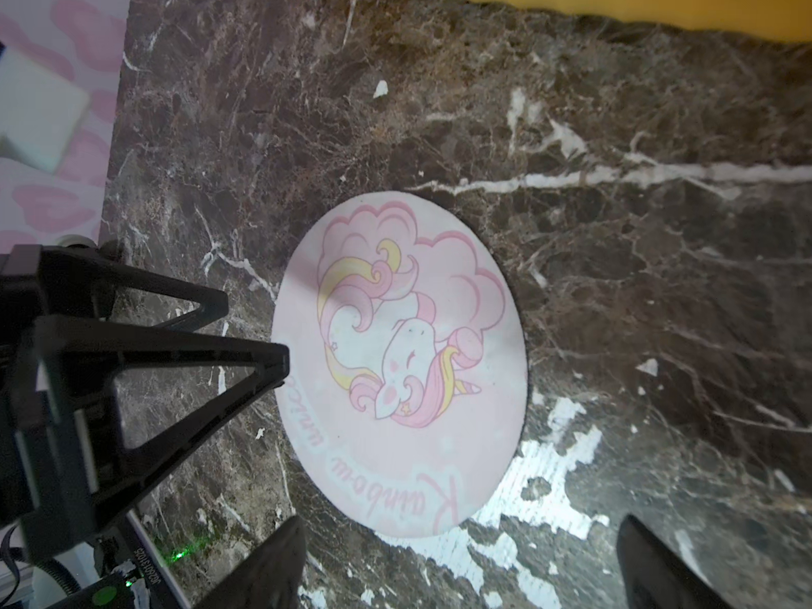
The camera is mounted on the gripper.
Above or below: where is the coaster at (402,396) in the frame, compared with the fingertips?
In the frame, the coaster at (402,396) is above the fingertips.
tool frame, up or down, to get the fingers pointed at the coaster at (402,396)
Shift down.
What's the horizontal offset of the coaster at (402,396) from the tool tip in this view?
Best guess: 3.6 cm to the left.
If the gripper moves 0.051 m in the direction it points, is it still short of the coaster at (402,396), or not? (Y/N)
Y
